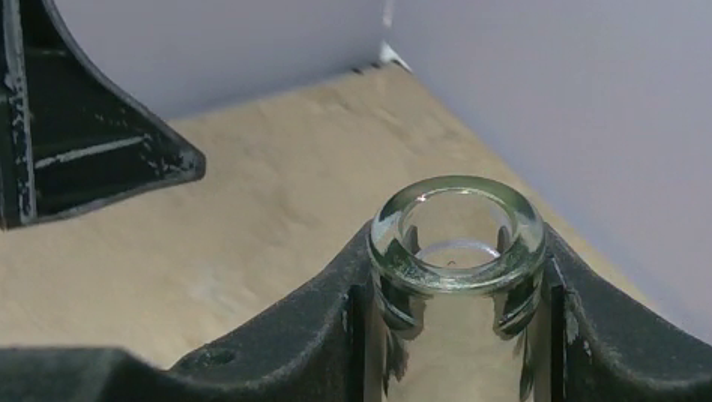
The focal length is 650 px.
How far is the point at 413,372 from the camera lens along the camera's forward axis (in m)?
0.12

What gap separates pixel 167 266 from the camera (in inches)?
23.80

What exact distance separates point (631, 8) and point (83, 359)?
565 mm

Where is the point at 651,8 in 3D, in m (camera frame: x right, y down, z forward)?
(0.242, -0.159, 0.499)

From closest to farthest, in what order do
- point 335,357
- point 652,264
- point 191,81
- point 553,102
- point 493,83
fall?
point 335,357, point 652,264, point 553,102, point 493,83, point 191,81

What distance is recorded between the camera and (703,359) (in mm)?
68

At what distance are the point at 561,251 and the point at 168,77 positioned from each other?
70.6 centimetres

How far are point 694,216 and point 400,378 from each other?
1.619 ft

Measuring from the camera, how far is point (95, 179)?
28.1 cm

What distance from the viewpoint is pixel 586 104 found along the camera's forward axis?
598 mm

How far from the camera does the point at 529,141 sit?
2.259 ft

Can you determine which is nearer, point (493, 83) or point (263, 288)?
point (263, 288)

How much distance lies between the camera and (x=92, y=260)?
0.60 metres

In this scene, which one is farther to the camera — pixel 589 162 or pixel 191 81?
pixel 191 81

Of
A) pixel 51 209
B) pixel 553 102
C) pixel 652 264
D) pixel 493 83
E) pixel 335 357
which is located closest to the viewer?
pixel 335 357

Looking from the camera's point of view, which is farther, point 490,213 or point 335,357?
point 490,213

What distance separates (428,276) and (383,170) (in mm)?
598

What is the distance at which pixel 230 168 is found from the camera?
696mm

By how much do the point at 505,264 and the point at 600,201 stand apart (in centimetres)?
55.3

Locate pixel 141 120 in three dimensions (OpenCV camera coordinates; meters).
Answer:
(-0.087, -0.034, 0.286)

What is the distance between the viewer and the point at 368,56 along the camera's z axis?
0.90 metres

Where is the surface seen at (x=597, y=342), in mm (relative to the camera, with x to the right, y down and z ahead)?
(29, 17, 76)

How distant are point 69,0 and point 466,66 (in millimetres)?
407
